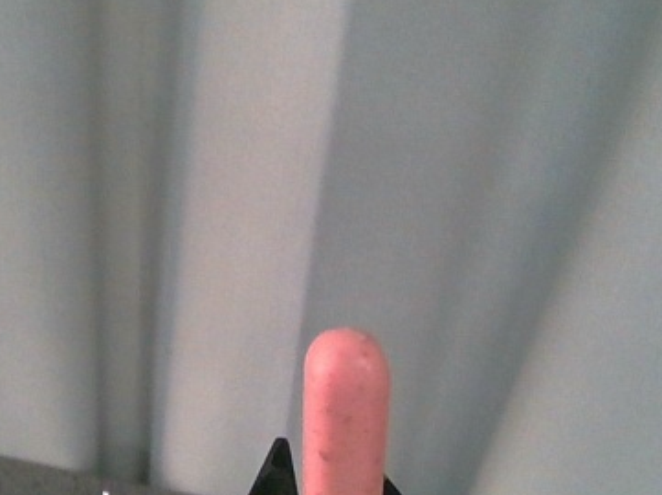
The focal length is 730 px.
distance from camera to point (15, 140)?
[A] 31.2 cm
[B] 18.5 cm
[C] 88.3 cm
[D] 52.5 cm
A
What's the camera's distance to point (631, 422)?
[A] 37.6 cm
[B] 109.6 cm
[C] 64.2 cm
A
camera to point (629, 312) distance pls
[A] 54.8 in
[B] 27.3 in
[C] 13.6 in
C
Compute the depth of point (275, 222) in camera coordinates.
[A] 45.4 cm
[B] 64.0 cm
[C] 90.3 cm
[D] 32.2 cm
D
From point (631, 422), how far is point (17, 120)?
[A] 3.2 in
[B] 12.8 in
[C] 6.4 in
B
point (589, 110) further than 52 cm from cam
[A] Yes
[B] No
B
